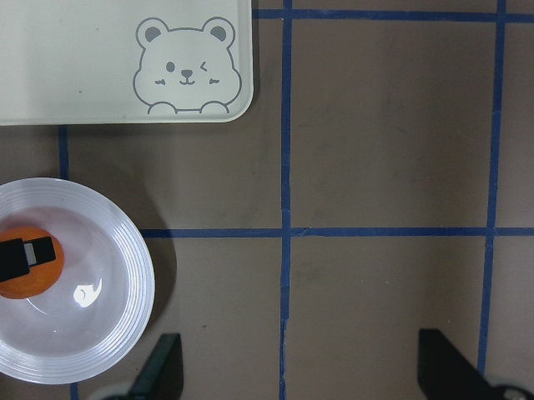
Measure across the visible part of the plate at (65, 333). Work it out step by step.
Physical span ≈ 21.5 cm
Edges: (77, 184), (77, 381)
Span in pixels = 381 − 184 = 197 px
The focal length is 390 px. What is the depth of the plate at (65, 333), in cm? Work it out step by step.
Depth = focal length × physical span / span in pixels = 390 × 21.5 / 197 = 42.6 cm
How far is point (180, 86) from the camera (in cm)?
41.8
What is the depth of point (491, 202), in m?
0.444
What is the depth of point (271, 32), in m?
0.418
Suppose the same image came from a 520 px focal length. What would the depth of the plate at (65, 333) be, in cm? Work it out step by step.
Depth = focal length × physical span / span in pixels = 520 × 21.5 / 197 = 56.8 cm
